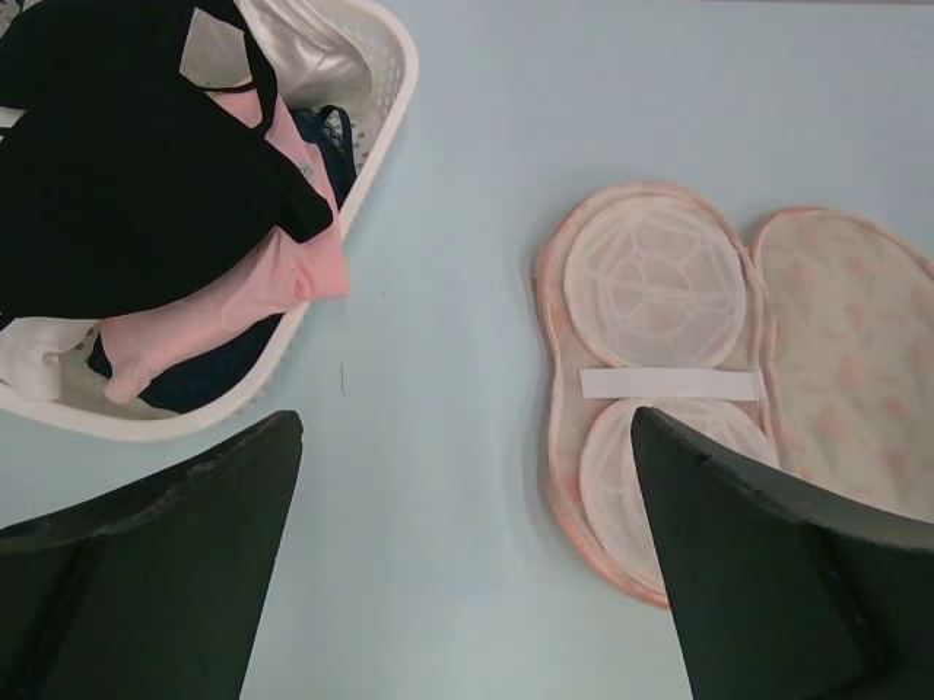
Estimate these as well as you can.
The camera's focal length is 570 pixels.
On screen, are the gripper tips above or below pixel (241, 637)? above
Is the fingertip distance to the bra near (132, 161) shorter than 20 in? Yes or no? yes
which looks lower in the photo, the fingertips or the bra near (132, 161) the fingertips
